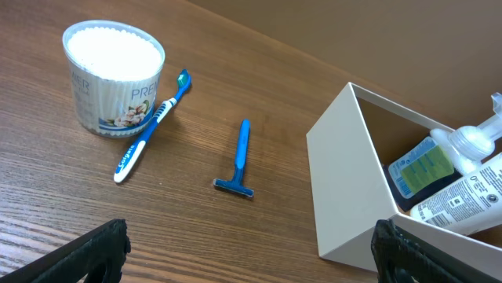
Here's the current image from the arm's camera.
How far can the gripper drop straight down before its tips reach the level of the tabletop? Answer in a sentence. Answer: I'd estimate 5.4 in.
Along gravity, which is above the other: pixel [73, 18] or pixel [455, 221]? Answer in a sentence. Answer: It's pixel [455, 221].
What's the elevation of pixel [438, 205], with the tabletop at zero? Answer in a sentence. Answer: Its height is 2.5 in.
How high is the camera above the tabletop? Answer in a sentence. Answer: It's 8.8 in up.
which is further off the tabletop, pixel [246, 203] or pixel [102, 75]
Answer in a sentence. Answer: Pixel [102, 75] is higher.
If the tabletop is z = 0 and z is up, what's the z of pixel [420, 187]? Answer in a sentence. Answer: Its height is 1.8 in.
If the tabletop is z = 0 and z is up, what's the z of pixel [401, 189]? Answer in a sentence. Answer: It's 0.8 in up.
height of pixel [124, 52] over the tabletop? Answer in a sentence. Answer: It's 3.1 in up.
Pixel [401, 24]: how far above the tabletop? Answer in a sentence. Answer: It's 5.5 in up.
